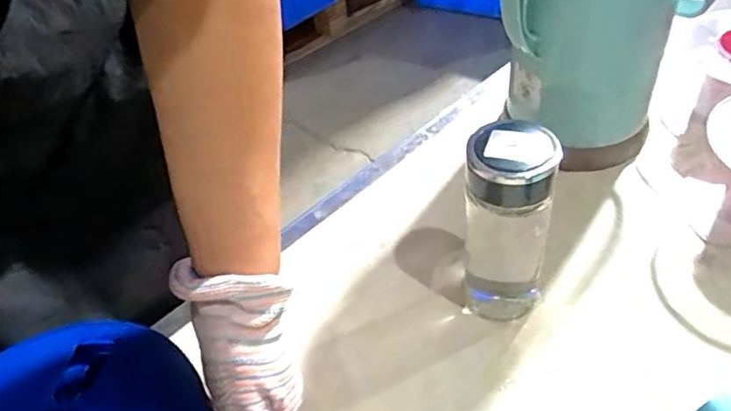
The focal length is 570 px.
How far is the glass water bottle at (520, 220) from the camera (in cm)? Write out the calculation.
Opposite edges: (516, 120), (504, 321)
True span ≈ 16.1 cm
Apparent span = sqrt((516 - 504)^2 + (321 - 120)^2) = 201 px
Depth = focal length * true span / apparent span = 570 * 16.1 / 201 = 45.7 cm
